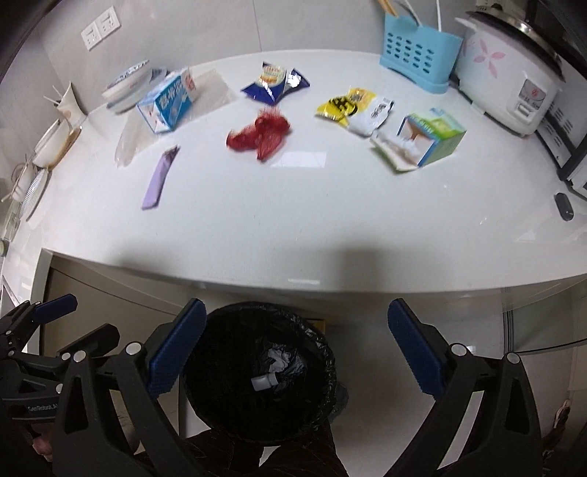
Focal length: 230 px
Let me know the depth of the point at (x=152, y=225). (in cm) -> 21.5 cm or so.
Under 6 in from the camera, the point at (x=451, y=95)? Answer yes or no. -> no
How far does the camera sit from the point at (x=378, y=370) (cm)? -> Its depth is about 82.0 cm.
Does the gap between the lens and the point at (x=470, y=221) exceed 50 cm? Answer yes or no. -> no
